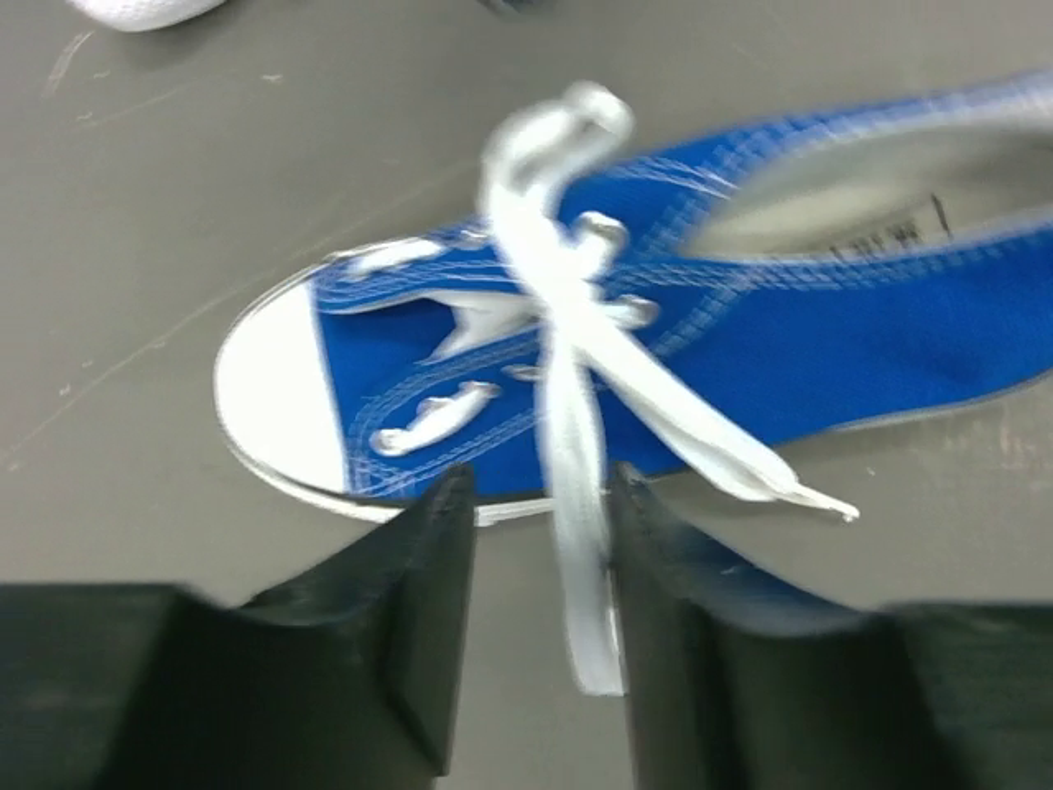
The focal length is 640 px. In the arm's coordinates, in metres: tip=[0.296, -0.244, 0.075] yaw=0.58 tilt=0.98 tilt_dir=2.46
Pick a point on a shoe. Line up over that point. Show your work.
Shoe: pixel (774, 280)
Going straight down, the gripper lands at: (545, 477)
Offset right in the picture ≈ 0.051 m
Offset up in the picture ≈ 0.045 m
Picture right, in the arm's axes = (cos(yaw), sin(yaw)) = (cos(0.58), sin(0.58)) = (0.836, 0.548)
Picture up, in the arm's axes = (-sin(yaw), cos(yaw)) = (-0.548, 0.836)
Move = offset right * picture right + offset up * picture up = 0.051 * (0.836, 0.548) + 0.045 * (-0.548, 0.836) = (0.018, 0.066) m
Target = tip + move = (0.296, -0.244) + (0.018, 0.066) = (0.314, -0.178) m
Length of the move = sqrt(0.018^2 + 0.066^2) = 0.068 m
Lined up before moving (within 0.02 m)? 0.068 >= 0.02, so no
